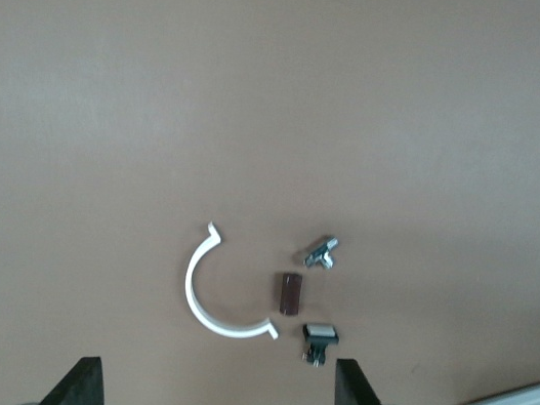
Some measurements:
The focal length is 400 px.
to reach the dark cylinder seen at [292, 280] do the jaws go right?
Yes
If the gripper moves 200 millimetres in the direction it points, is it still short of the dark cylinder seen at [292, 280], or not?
Yes
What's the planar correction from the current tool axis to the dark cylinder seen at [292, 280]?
Right: 81 millimetres; down: 48 millimetres
